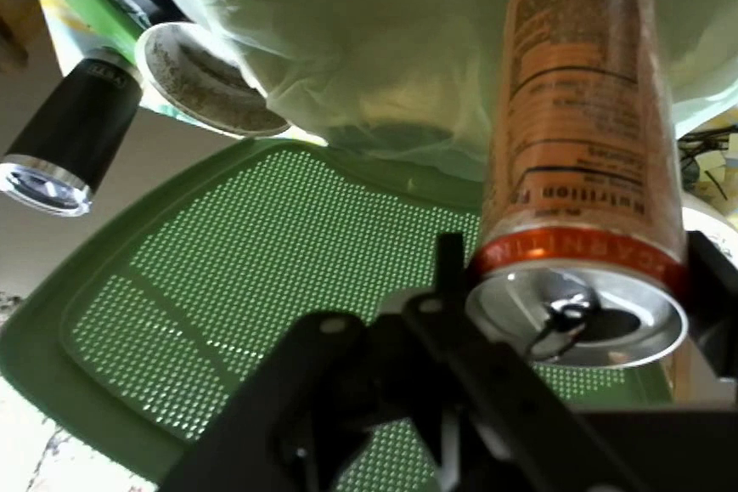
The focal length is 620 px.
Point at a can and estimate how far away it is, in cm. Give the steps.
Pixel: (582, 102)
Edge pixels: (492, 141), (674, 141)
Apparent span = 674 − 492 = 182 px
Actual span ≈ 4.7 cm
Distance from the camera = focal length × actual span / apparent span = 620 × 4.7 / 182 = 16.0 cm
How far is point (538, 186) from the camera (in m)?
0.145
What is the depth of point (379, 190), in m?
0.333
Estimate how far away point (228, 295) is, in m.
0.278
